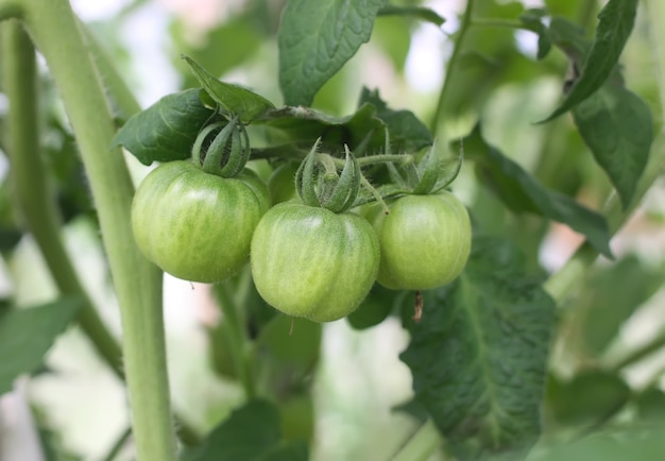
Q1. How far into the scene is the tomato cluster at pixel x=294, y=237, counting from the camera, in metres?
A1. The tomato cluster at pixel x=294, y=237 sits about 0.405 m away.

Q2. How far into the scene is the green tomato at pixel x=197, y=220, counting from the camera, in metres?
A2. The green tomato at pixel x=197, y=220 sits about 0.412 m away.

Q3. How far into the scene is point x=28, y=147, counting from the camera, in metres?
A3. Point x=28, y=147 sits about 0.597 m away.

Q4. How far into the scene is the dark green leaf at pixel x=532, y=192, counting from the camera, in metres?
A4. The dark green leaf at pixel x=532, y=192 sits about 0.509 m away.

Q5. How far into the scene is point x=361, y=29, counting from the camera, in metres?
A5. Point x=361, y=29 sits about 0.444 m away.

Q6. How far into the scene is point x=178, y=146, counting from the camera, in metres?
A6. Point x=178, y=146 sits about 0.434 m away.

